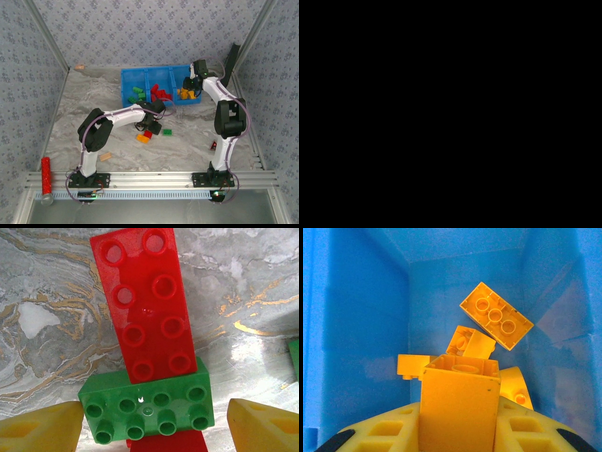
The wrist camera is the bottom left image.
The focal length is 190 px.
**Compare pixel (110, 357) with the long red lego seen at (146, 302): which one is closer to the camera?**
the long red lego seen at (146, 302)

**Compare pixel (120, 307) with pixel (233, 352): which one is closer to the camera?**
pixel (120, 307)

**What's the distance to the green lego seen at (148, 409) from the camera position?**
9.1 centimetres

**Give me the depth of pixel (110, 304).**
7.6 centimetres

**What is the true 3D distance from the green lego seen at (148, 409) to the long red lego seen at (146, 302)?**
5.2 centimetres

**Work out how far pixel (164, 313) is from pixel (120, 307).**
1.8 centimetres

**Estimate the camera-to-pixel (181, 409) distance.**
9.1 centimetres

